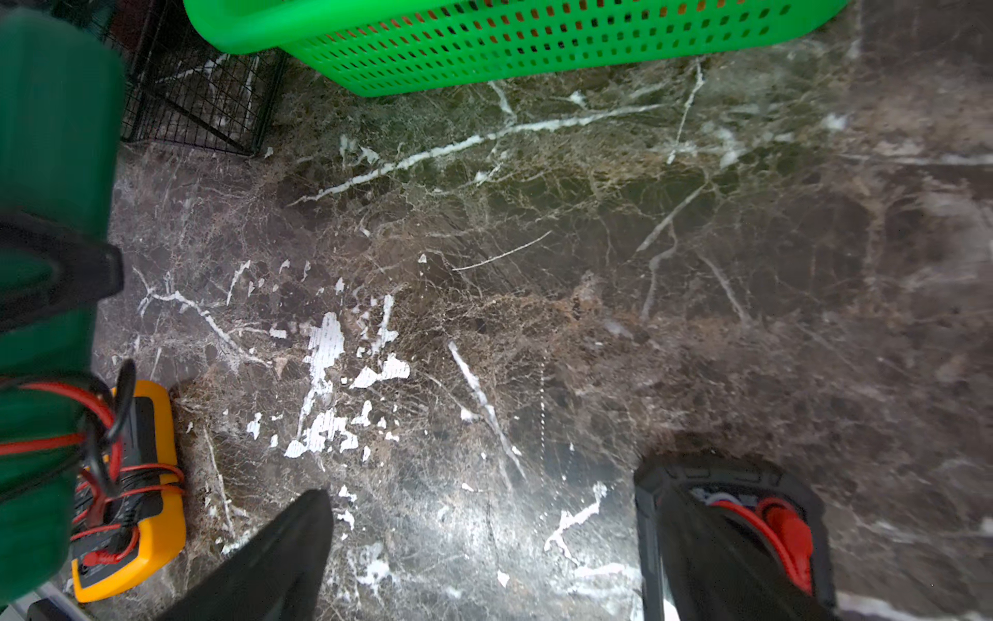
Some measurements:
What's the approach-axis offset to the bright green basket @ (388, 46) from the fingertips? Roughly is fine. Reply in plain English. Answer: The forward distance from the fingertips along the approach axis to the bright green basket @ (388, 46) is 17 cm.
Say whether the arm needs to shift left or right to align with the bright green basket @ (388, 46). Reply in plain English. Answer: The bright green basket @ (388, 46) lies to the gripper's left.
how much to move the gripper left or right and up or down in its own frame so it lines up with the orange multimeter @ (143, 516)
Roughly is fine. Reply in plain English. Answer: The alignment correction needed for the orange multimeter @ (143, 516) in the gripper frame is 26 cm left and 15 cm down.
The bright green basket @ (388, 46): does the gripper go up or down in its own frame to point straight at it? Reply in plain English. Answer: For pointing at the bright green basket @ (388, 46), the required vertical shift in the end effector's frame is up.
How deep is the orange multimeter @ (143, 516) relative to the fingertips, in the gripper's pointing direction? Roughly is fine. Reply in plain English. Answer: The gripper's remaining advance to be level with the orange multimeter @ (143, 516) is 10 cm.
